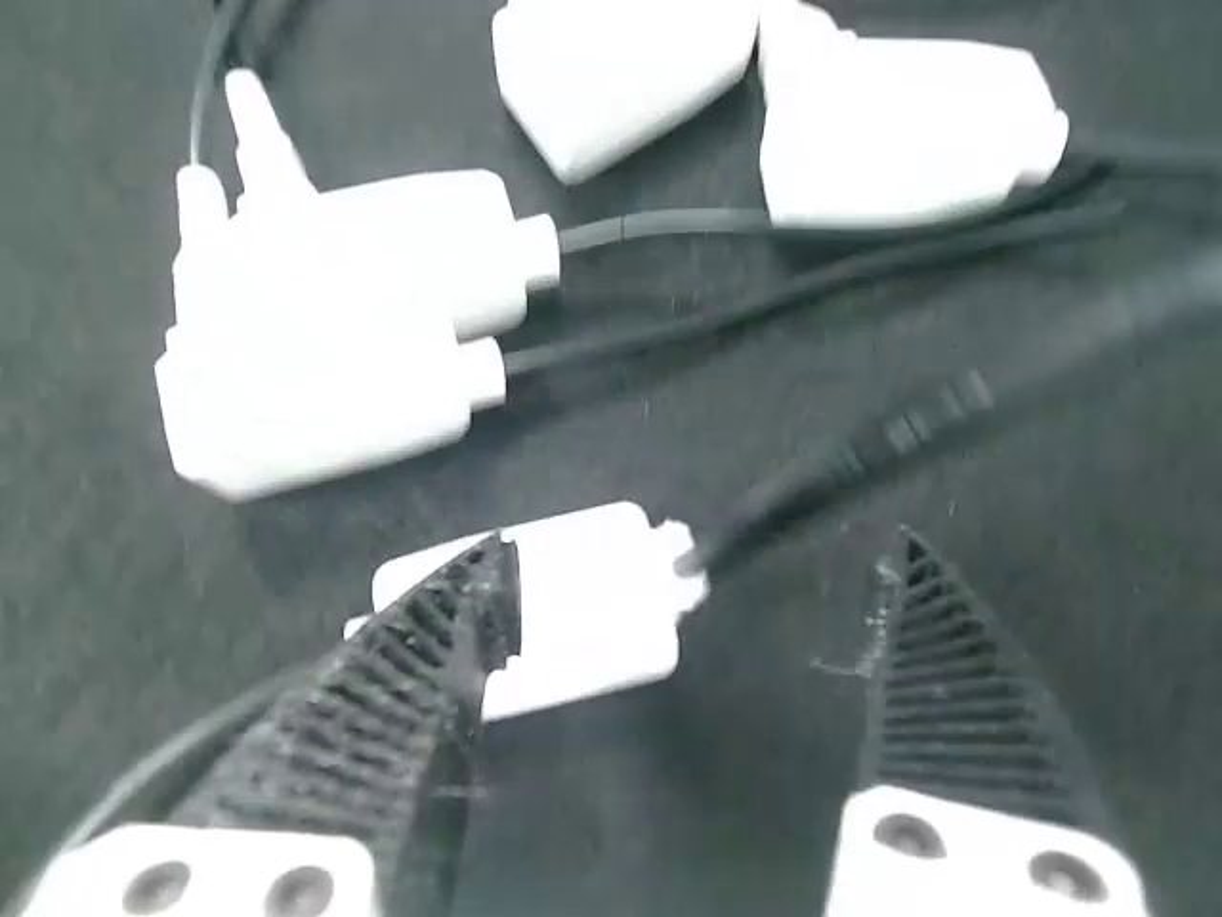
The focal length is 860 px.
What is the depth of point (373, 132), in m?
0.181
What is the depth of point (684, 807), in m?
0.157
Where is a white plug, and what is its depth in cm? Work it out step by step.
Location: (888, 132)
Edge pixels: (766, 114), (1064, 114)
Size in pixels = 1064 - 766 = 298 px
Real size ≈ 5.6 cm
Distance from the camera = focal length × real size / size in pixels = 860 × 5.6 / 298 = 16.2 cm
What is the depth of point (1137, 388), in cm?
17.6
